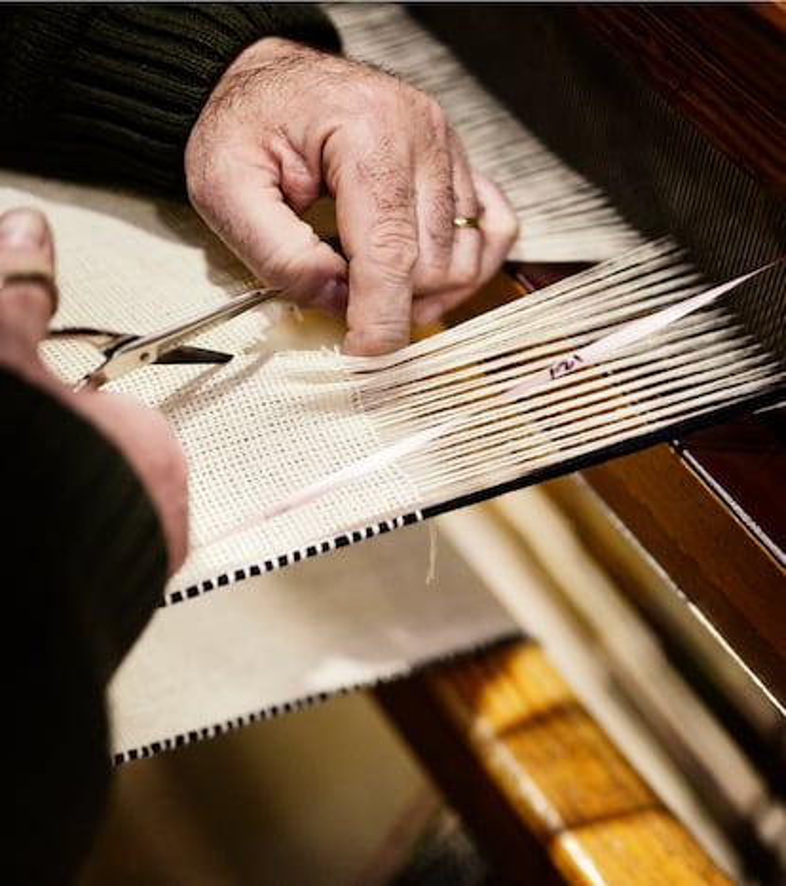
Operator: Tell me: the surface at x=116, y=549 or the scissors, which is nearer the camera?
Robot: The surface at x=116, y=549
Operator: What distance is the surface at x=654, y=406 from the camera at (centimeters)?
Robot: 65.5 cm
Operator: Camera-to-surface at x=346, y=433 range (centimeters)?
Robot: 65.2 cm
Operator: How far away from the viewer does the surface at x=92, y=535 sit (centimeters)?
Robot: 52.7 cm
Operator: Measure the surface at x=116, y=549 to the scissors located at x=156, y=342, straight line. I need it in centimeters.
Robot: 12.0 cm
